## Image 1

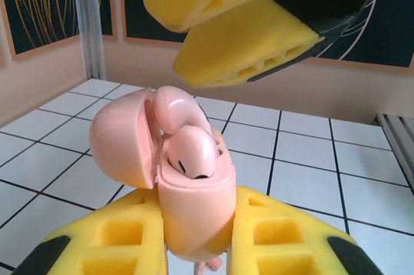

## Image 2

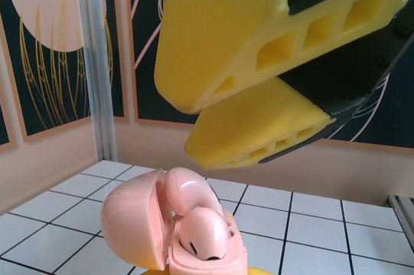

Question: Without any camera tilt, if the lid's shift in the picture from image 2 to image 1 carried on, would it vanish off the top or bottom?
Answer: top

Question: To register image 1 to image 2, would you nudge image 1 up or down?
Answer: down

